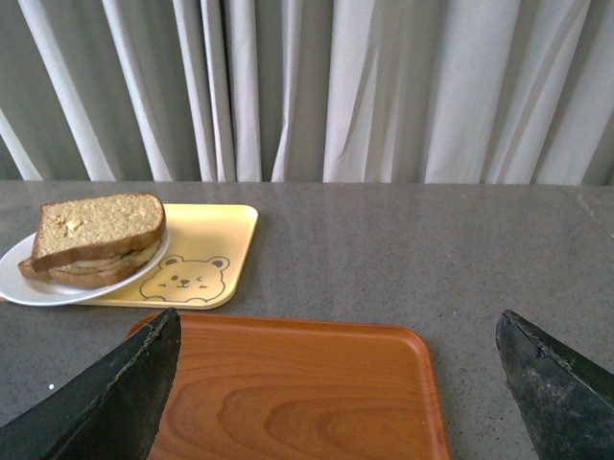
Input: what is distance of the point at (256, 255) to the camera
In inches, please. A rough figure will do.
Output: 21
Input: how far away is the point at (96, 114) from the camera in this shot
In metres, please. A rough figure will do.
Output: 0.68
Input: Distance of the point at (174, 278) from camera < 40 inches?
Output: yes
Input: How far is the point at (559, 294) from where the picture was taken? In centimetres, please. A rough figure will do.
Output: 45
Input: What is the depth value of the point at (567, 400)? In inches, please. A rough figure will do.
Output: 3
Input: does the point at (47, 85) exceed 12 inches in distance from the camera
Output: yes
